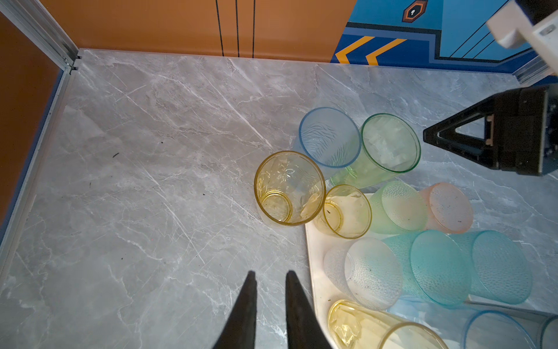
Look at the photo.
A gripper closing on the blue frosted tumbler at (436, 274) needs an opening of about 0.081 m.
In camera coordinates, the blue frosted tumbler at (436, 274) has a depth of 0.232 m.
